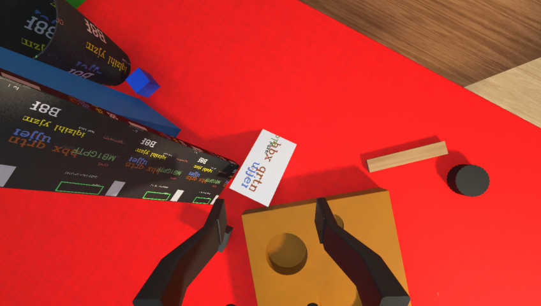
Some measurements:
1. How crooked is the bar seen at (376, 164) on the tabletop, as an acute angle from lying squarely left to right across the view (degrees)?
14°
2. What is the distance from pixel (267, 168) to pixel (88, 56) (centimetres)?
20.9cm
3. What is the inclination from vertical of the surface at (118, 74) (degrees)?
10°
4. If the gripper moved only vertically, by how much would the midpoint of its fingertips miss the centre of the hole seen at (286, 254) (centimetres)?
6.7cm
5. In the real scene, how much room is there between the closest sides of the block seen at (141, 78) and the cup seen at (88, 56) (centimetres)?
1.3cm
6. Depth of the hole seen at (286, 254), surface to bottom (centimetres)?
1.7cm
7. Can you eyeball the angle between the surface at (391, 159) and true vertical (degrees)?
90°
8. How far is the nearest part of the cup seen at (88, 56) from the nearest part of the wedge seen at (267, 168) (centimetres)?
18.1cm
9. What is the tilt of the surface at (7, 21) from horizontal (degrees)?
85°
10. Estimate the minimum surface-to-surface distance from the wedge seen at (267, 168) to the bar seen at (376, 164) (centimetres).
8.1cm
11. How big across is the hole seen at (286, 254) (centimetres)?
4.6cm
